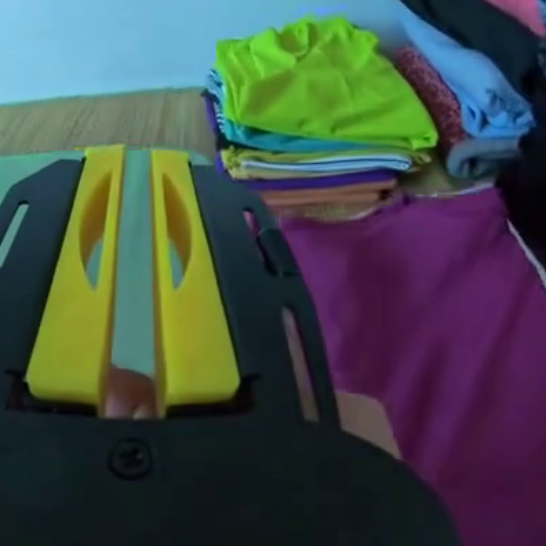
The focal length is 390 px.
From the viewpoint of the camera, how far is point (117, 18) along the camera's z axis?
91.3 centimetres

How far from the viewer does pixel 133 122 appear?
3.217 feet

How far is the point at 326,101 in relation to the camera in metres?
0.717

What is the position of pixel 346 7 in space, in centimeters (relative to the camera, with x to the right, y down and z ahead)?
(27.7, -75.5, 100.2)

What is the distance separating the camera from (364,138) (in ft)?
2.298

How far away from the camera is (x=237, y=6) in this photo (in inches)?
37.55

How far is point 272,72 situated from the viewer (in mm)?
735

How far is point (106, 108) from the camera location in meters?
1.030

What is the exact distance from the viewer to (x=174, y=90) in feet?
3.619

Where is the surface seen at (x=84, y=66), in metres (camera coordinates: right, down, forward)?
(-0.582, -0.654, 1.010)

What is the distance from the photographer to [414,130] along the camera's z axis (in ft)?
2.328

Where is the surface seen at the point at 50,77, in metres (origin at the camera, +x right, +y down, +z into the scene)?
(-0.721, -0.636, 1.016)
